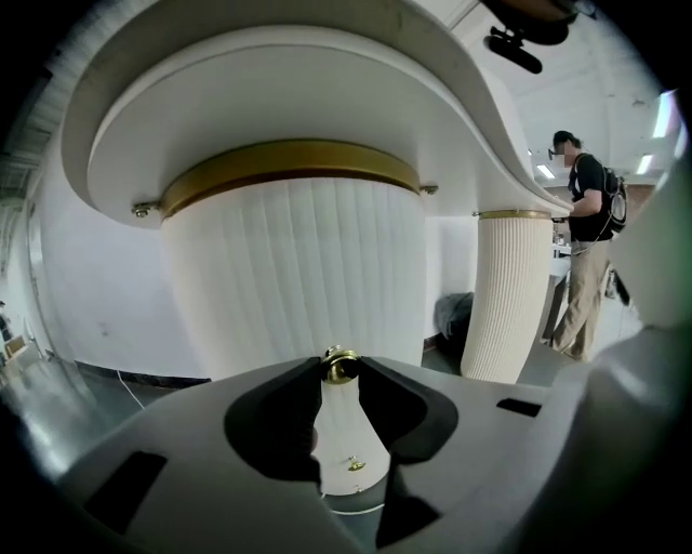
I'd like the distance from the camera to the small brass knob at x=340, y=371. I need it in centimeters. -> 10.7 cm
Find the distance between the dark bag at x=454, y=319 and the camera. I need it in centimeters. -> 73.6 cm
